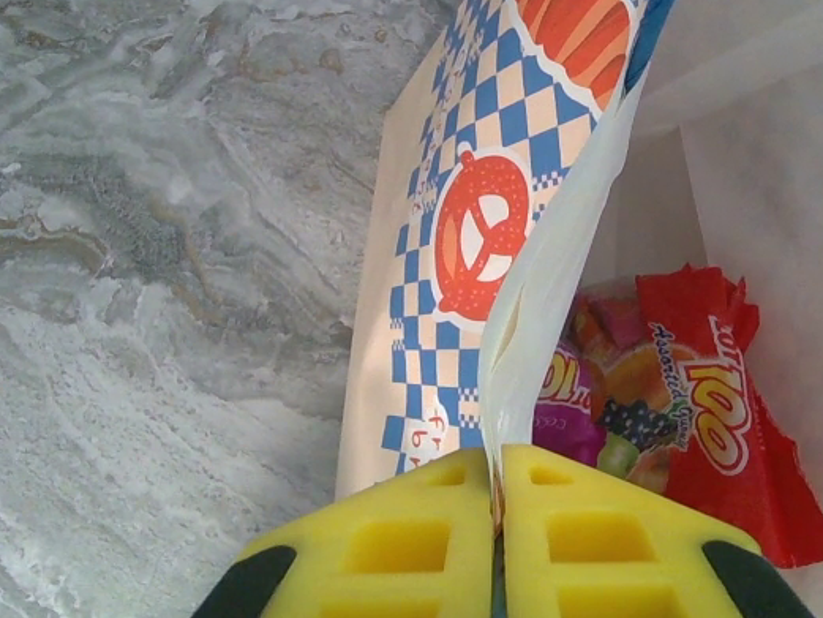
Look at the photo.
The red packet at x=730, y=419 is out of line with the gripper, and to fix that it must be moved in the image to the left.
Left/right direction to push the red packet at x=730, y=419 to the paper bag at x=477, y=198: left.
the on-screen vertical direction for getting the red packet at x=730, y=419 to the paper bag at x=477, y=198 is up
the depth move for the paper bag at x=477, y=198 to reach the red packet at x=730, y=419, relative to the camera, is farther
